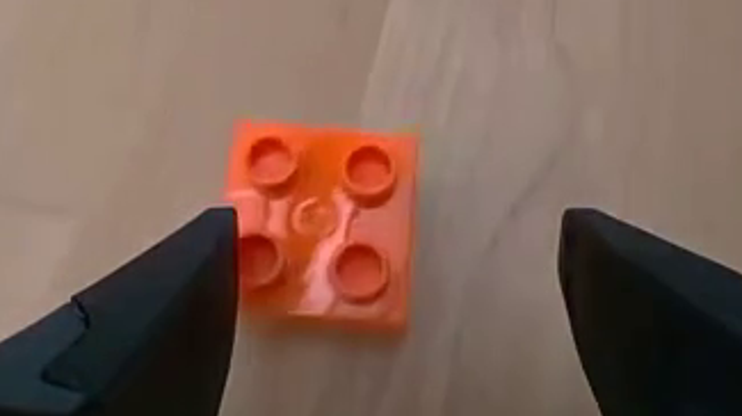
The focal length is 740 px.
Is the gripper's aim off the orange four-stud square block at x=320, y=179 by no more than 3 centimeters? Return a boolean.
True
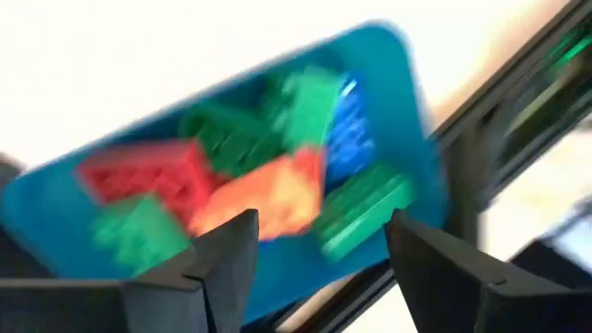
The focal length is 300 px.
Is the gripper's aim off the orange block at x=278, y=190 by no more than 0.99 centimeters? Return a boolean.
False
